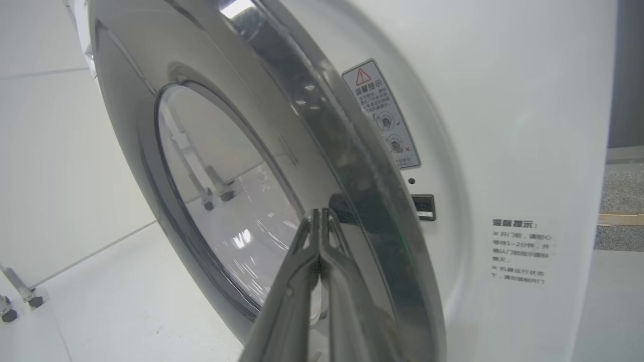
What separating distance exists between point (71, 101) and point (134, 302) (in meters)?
1.327

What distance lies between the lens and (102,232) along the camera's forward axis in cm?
163.4

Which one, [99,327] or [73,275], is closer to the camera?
[99,327]

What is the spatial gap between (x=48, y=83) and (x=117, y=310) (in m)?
1.405

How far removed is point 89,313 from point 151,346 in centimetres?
54.0

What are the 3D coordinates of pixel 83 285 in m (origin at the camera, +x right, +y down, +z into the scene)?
(-1.301, 0.578, 1.306)

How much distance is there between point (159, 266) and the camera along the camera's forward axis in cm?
130.4

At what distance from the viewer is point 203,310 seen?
0.904m

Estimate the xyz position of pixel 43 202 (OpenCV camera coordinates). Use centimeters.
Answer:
(-164.2, 13.1, 139.2)

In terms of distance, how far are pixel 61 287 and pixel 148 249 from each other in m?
0.492

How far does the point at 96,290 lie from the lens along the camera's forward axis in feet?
4.016

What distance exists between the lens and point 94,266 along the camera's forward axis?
1.510 m

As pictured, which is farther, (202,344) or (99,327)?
(99,327)

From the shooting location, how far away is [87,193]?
156.4 centimetres

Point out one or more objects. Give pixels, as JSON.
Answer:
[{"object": "washing machine door", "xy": [322, 151]}, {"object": "stand", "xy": [27, 293]}]

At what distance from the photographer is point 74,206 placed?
151.2 centimetres

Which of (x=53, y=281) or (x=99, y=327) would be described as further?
(x=53, y=281)

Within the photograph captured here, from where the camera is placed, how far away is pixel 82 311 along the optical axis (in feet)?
3.544
